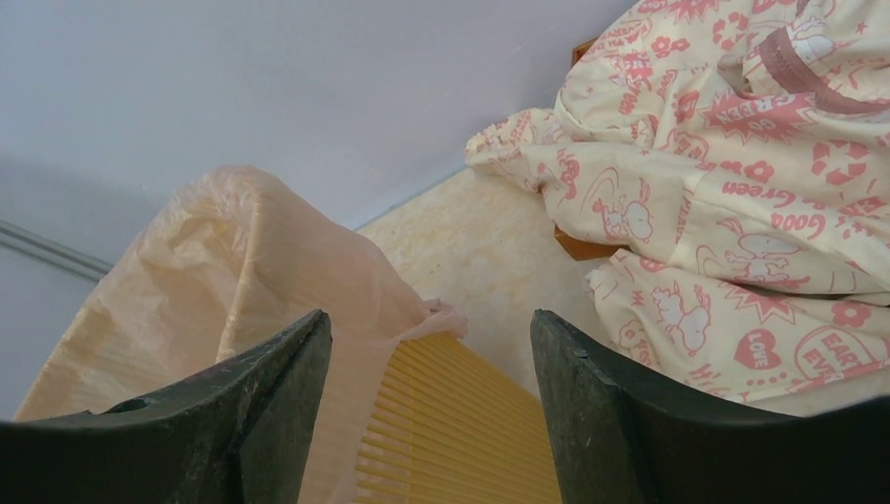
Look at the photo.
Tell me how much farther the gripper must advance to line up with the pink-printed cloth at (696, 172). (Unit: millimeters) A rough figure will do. About 143 millimetres.
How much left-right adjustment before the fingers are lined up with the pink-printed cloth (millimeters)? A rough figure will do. 163 millimetres right.
